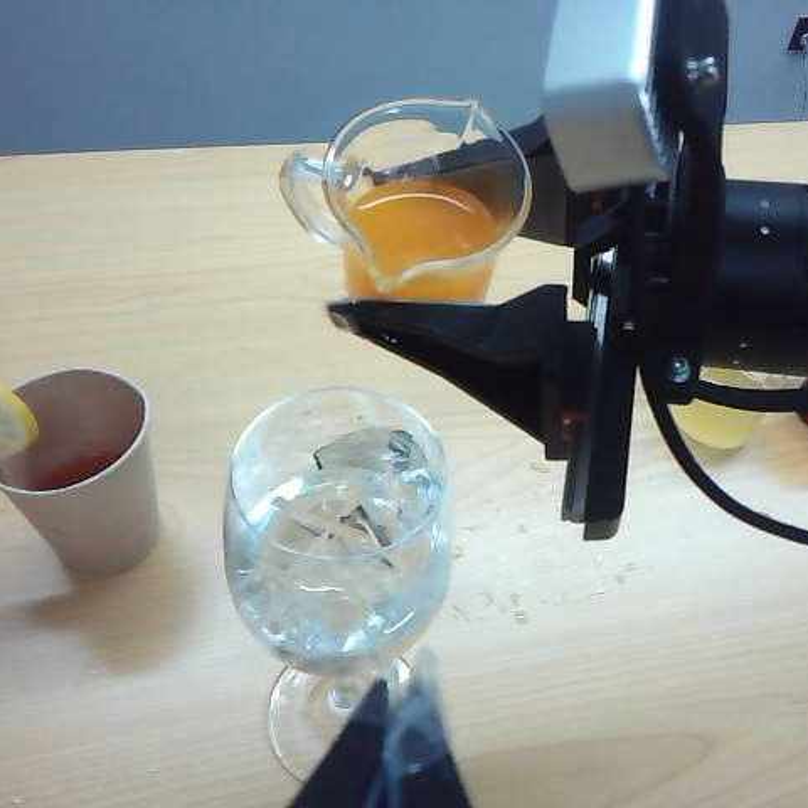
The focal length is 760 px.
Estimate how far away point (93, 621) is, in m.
0.392
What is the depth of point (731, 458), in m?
0.515
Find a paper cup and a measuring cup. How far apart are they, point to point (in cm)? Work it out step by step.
Paper cup: pixel (83, 487), depth ≈ 34.0 cm
Measuring cup: pixel (416, 189), depth ≈ 23.6 cm
Gap in the image plane ≈ 18.6 cm
Depth gap = 34.0 − 23.6 = 10.4 cm
Distance = √(gap in the image plane² + depth gap²) = √(18.6² + 10.4²) = 21.3 cm
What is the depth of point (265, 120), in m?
1.756
